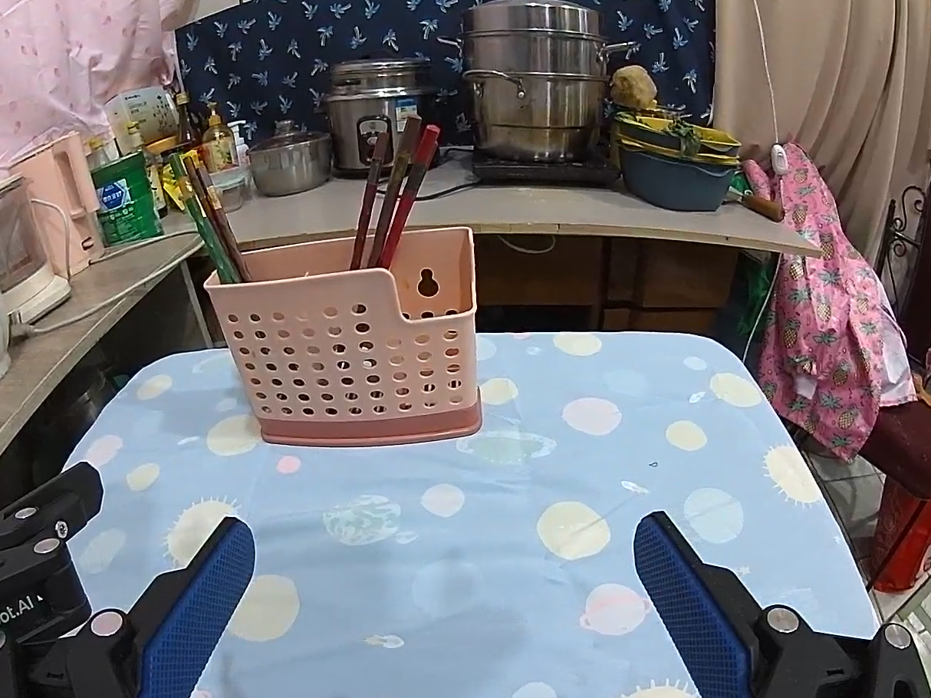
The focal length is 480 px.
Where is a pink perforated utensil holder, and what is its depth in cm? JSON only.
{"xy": [347, 357], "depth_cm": 32.3}
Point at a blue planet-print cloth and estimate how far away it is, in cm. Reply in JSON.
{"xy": [444, 676], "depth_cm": 22.2}
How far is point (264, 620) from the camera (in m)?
0.25
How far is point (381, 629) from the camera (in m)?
0.25
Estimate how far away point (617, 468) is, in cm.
32.8
